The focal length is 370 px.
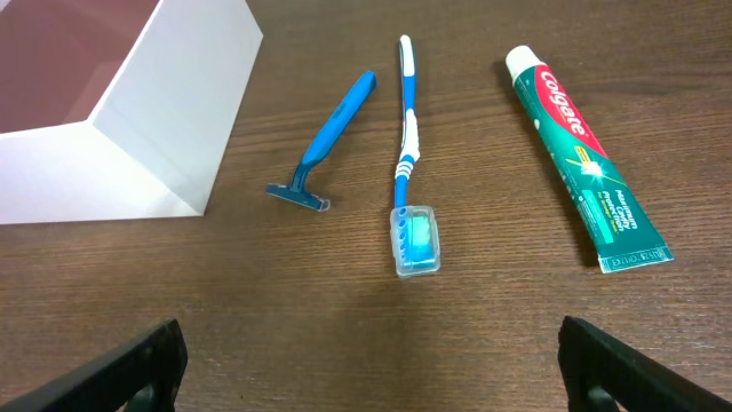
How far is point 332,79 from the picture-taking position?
11.40 inches

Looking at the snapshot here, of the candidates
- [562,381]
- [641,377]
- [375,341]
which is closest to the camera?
[641,377]

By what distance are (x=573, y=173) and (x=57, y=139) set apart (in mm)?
264

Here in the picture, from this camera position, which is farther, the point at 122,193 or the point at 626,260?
the point at 122,193

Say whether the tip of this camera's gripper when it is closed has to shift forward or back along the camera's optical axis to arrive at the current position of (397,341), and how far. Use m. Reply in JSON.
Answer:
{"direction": "forward", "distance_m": 0.084}

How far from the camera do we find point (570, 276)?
176 millimetres

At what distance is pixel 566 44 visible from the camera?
0.251 metres

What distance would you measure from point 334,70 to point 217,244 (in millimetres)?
161

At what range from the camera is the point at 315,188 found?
0.239 m

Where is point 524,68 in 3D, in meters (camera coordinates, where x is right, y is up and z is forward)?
(0.098, 0.082, 0.222)

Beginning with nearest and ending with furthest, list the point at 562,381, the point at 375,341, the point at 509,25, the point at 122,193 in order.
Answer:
1. the point at 562,381
2. the point at 375,341
3. the point at 122,193
4. the point at 509,25

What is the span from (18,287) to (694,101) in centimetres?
44.3

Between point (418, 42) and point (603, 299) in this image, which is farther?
point (418, 42)

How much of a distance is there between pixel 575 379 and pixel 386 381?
0.334 ft

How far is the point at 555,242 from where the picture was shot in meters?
0.186

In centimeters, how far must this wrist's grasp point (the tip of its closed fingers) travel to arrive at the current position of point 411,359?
9.0

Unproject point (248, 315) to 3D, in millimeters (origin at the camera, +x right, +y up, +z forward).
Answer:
(-63, -61, 204)

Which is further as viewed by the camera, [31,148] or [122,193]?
[122,193]

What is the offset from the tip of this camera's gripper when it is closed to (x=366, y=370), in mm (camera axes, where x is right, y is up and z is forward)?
(2, -44, 81)

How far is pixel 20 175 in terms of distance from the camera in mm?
225

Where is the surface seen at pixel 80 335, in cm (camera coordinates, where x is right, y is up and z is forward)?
(-17.1, -8.0, 22.3)

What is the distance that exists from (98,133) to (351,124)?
14.7cm

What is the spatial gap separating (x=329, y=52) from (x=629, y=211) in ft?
0.795

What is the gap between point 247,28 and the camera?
314mm

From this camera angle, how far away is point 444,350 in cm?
17.2

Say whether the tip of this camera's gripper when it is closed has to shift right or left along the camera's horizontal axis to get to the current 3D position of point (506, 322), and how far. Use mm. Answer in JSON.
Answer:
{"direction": "right", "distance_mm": 67}

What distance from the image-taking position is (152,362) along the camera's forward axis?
0.268 feet
